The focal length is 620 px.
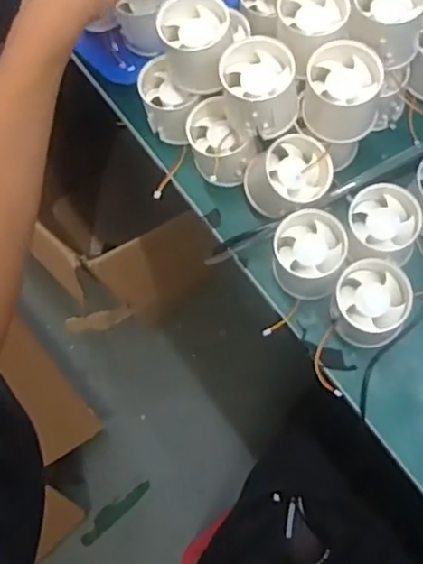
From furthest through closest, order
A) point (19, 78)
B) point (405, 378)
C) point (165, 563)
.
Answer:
point (165, 563), point (405, 378), point (19, 78)

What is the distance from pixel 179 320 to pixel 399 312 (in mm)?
790

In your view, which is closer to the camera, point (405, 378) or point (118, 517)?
point (405, 378)

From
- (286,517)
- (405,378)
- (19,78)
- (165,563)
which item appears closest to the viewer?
(19,78)

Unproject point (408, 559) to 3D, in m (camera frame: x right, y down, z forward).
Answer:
(0.177, 0.247, 0.555)

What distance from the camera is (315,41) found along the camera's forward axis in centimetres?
41.9

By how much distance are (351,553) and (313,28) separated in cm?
44.4

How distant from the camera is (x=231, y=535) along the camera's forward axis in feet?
1.97

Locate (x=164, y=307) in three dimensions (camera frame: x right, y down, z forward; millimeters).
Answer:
(-83, 44, 1184)

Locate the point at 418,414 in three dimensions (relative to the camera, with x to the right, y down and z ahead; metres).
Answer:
(0.148, 0.094, 0.435)

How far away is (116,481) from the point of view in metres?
1.17

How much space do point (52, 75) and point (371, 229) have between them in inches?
9.36

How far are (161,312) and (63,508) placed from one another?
0.37 metres

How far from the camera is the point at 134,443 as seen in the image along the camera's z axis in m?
1.18

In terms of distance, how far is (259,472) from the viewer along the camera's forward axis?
619 millimetres

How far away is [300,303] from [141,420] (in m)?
0.78

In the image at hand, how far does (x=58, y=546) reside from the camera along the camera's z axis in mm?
1128

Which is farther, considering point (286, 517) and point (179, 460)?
point (179, 460)

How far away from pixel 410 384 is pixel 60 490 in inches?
33.83

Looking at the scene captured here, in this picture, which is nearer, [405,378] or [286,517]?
[405,378]

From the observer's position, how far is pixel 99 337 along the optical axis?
1.20 metres

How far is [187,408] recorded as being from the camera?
117.5 centimetres

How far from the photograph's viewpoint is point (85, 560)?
1.14m
